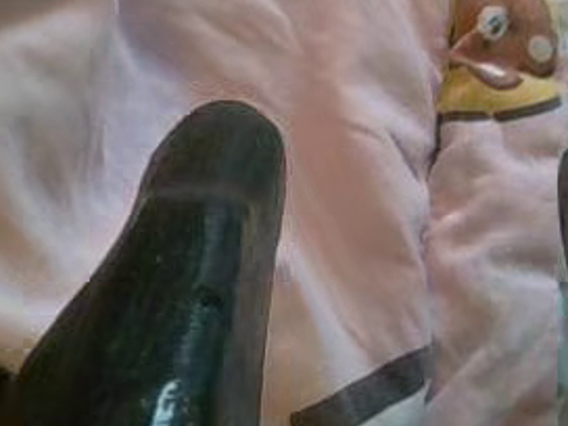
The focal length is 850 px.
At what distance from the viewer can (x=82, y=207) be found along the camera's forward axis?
0.677ft

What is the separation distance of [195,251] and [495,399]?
0.632 ft

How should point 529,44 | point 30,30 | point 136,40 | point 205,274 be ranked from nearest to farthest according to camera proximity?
point 205,274 < point 30,30 < point 136,40 < point 529,44

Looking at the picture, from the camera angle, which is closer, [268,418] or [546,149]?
[268,418]

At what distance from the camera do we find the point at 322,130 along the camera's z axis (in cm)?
25.5

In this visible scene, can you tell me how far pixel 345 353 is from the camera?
0.768 feet

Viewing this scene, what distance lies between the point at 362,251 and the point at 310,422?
0.049 meters

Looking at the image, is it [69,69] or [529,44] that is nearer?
[69,69]

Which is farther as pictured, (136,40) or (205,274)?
(136,40)

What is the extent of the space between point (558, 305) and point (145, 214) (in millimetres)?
201

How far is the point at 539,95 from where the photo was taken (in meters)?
0.280

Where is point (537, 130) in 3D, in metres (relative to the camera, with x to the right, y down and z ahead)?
(0.084, -0.027, 0.275)

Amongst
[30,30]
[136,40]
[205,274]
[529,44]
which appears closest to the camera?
[205,274]

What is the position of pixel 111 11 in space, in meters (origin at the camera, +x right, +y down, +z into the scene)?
(-0.044, -0.052, 0.216)

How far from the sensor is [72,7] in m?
0.209

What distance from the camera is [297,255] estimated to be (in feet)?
0.776

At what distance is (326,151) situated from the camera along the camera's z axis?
0.253 m

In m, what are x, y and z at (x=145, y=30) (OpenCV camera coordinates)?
(-0.041, -0.055, 0.251)

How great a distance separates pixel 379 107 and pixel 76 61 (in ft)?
0.315

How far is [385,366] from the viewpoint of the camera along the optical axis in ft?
0.776

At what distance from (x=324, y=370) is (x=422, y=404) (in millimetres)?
31

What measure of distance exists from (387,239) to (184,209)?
0.173m

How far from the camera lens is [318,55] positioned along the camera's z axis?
262mm
